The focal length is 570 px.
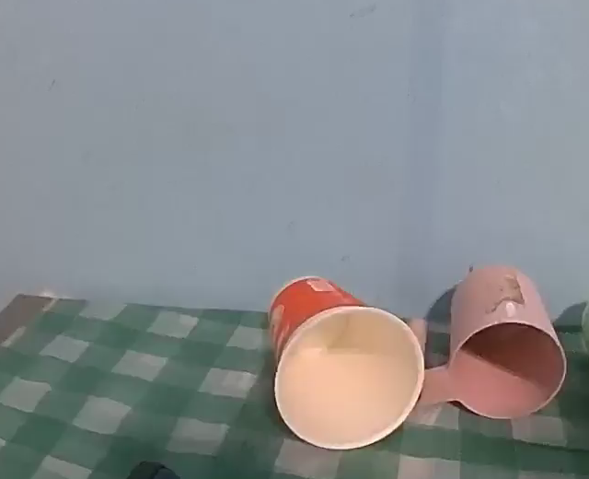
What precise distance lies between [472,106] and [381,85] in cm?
6.8

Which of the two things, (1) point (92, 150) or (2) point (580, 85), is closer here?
(2) point (580, 85)

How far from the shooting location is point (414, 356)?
31.2 cm

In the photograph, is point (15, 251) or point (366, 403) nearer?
point (366, 403)

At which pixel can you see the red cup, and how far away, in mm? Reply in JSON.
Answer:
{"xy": [347, 378], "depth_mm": 357}

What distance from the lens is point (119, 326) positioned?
0.442m

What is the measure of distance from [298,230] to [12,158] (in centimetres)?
26.7

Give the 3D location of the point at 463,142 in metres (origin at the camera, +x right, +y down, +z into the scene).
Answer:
(0.122, -0.073, 0.400)

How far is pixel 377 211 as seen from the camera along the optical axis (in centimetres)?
43.0

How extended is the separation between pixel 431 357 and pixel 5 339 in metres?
0.343

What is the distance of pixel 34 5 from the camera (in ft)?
1.338

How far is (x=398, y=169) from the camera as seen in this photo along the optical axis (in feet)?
1.363

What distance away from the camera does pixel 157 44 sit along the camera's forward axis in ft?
1.337

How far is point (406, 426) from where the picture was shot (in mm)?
332

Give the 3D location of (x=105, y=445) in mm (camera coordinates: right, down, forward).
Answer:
(-119, 119, 315)

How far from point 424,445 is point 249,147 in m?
0.248

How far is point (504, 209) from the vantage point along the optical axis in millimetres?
413

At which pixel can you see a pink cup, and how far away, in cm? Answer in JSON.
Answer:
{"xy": [508, 357], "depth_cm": 36.3}
